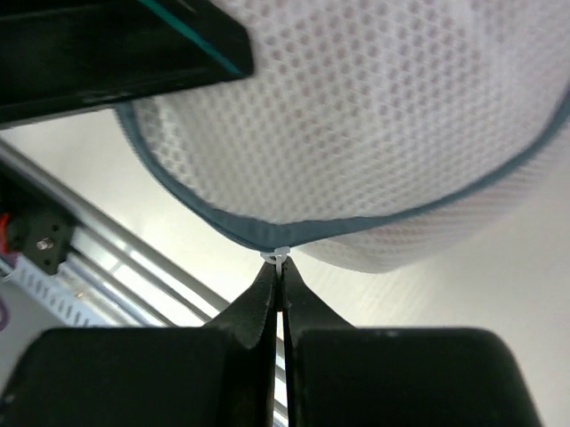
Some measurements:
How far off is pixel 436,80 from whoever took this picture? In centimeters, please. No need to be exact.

11 cm

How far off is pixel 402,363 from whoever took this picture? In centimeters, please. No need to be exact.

3 cm

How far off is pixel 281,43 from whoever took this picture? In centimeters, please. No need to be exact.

10 cm

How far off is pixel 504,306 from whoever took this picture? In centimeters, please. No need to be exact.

20 cm

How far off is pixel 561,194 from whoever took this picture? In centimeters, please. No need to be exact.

18 cm

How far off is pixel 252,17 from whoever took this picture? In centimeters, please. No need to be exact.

9 cm

